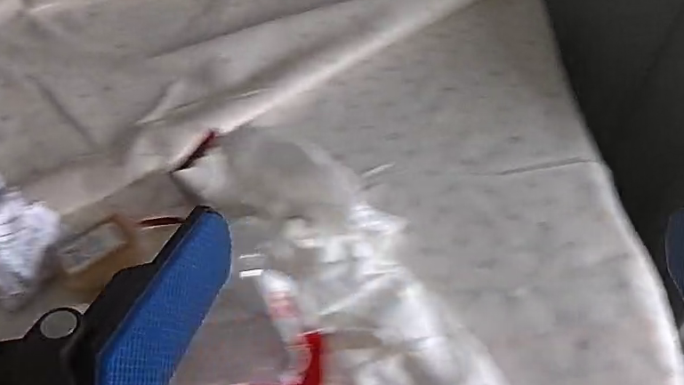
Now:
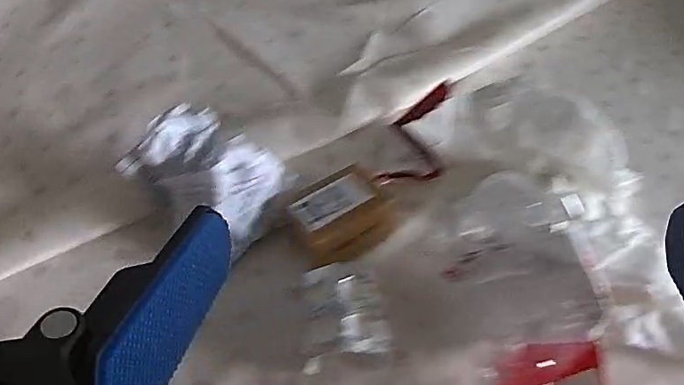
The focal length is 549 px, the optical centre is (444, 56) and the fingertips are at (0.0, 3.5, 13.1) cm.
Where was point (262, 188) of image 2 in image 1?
[39, 236]
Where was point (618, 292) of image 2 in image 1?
[348, 337]
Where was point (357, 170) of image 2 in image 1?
[117, 218]
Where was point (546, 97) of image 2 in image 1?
[277, 143]
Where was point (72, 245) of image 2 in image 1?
out of view
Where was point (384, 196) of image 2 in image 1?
[133, 242]
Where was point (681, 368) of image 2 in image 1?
out of view
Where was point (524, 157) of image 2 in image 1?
[267, 201]
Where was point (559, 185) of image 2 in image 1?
[296, 228]
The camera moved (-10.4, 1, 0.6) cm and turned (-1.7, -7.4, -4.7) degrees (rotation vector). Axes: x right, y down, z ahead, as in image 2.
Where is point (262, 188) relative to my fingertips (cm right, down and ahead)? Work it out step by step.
Same point in image 1: (39, 236)
Lens distortion: too large to triangulate
Estimated depth ≈ 23.4 cm
Right of the camera ≈ -8.3 cm
Down from the camera ≈ 6.0 cm
From the fingertips = (right, down, depth) - fingertips = (-8.3, 6.0, 23.4) - (0.0, 3.5, 13.1) = (-8.3, 2.5, 10.3) cm
Would closing now pinch that exact spot? no
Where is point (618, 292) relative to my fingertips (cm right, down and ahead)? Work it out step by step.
Same point in image 1: (348, 337)
Lens distortion: too large to triangulate
Estimated depth ≈ 22.5 cm
Right of the camera ≈ 7.9 cm
Down from the camera ≈ 10.8 cm
From the fingertips = (right, down, depth) - fingertips = (7.9, 10.8, 22.5) - (0.0, 3.5, 13.1) = (7.9, 7.3, 9.4) cm
Would closing now pinch that exact spot? no
